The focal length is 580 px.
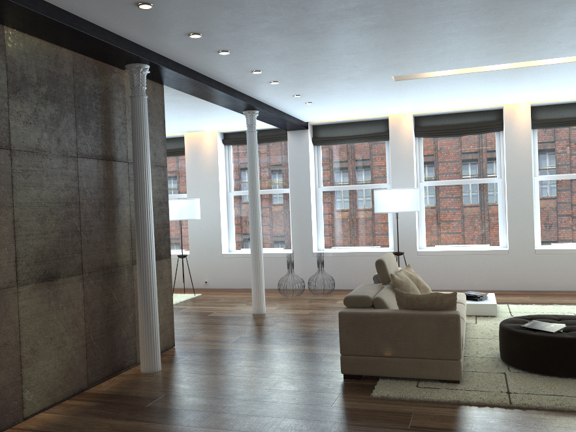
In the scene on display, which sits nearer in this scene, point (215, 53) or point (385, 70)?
point (215, 53)

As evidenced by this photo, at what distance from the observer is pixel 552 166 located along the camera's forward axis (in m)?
9.57

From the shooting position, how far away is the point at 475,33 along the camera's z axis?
5250 millimetres

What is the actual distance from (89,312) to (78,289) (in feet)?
0.84

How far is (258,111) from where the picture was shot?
8.25 meters

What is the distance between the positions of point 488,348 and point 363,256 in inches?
176

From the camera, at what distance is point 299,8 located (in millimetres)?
4384

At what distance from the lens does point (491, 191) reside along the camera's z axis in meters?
9.83

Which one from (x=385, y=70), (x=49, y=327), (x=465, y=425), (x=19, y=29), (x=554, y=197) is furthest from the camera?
(x=554, y=197)

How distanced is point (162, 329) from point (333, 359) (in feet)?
6.13

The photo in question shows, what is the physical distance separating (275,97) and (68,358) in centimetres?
447

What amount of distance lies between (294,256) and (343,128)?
2487 mm

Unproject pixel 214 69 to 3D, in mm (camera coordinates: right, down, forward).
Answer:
(-780, -1555, 6137)

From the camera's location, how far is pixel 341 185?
1063 cm

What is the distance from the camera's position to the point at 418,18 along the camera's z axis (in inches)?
187

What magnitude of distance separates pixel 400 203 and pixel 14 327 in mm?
5950

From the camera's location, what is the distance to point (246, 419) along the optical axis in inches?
162

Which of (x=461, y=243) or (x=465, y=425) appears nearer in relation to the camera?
(x=465, y=425)

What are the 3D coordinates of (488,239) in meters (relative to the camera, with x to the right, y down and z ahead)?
(3.40, 0.40, 9.86)

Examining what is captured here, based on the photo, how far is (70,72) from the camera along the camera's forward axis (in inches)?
192

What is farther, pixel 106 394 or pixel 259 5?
pixel 106 394

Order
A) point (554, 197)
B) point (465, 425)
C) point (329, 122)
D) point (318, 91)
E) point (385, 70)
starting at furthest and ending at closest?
point (329, 122) > point (554, 197) > point (318, 91) > point (385, 70) > point (465, 425)

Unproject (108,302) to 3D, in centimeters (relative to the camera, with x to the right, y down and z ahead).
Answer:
(-164, 79, 527)
